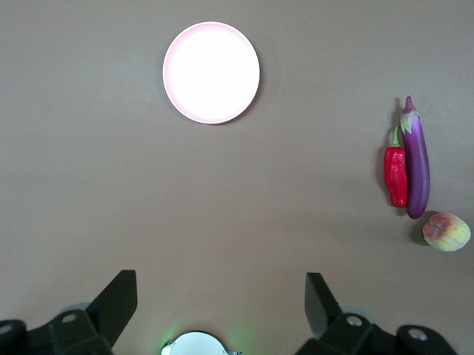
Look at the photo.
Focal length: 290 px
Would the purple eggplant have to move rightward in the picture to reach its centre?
no
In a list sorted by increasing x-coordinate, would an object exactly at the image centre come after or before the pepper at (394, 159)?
before
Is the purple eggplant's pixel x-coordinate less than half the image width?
no
